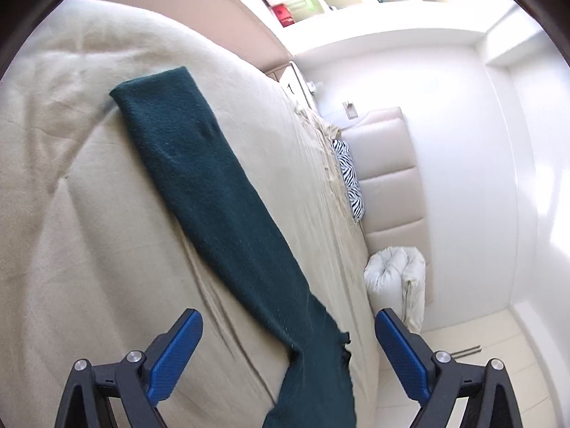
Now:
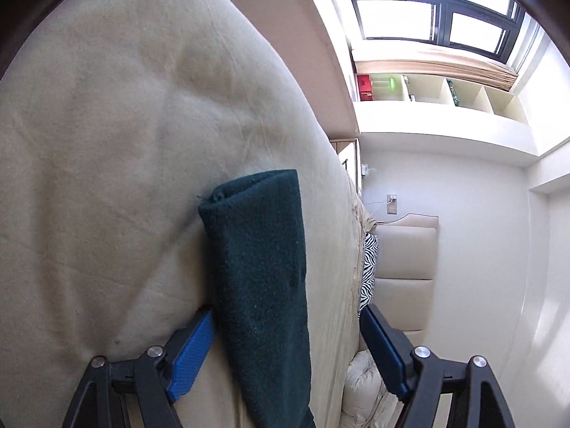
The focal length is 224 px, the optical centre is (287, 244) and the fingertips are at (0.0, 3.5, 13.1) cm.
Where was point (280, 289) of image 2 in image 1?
[190, 135]
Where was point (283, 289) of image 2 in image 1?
[193, 135]
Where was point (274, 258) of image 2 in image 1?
[177, 115]
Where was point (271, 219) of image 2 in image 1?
[168, 94]
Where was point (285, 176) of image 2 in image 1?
[173, 70]
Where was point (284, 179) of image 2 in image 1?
[173, 71]
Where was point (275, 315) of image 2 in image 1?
[192, 154]
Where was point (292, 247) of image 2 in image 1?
[194, 108]
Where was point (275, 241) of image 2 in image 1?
[176, 105]
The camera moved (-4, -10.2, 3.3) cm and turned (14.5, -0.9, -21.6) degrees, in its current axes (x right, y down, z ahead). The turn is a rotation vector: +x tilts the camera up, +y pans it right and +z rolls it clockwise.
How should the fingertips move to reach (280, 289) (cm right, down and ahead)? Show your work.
Match in image 1: (190, 135)
Lens distortion: too large to triangulate
Depth by eye ≈ 15.5 cm
Right of the camera = (x - centre x) * depth / focal length = (280 - 287) * 15.5 / 224 = -0.5 cm
Down from the camera = (y - centre y) * depth / focal length = (289 - 244) * 15.5 / 224 = 3.1 cm
From the fingertips = (right, down, depth) - fingertips = (-0.5, 3.1, 15.5) - (0.0, 3.5, 13.1) = (-0.5, -0.4, 2.4) cm
Is that point where the fingertips would close? no
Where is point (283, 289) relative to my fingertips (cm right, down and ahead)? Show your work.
Match in image 1: (193, 135)
Lens distortion: too large to triangulate
Depth by eye ≈ 16.0 cm
Right of the camera = (x - centre x) * depth / focal length = (283 - 287) * 16.0 / 224 = -0.3 cm
Down from the camera = (y - centre y) * depth / focal length = (289 - 244) * 16.0 / 224 = 3.2 cm
From the fingertips = (right, down, depth) - fingertips = (-0.3, 3.2, 16.0) - (0.0, 3.5, 13.1) = (-0.3, -0.3, 2.9) cm
Is that point where the fingertips would close? no
